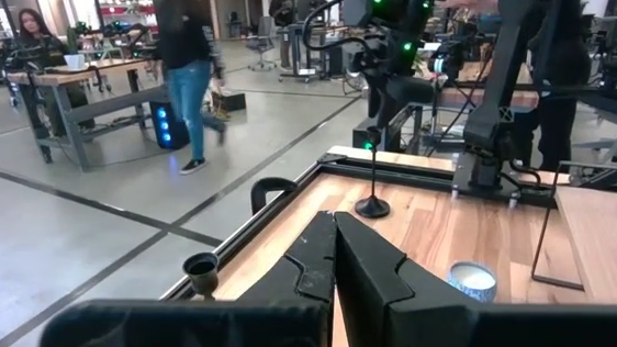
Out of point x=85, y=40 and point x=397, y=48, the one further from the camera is point x=85, y=40.
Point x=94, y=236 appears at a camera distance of 229.6 cm.
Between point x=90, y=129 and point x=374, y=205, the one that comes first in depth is point x=374, y=205.
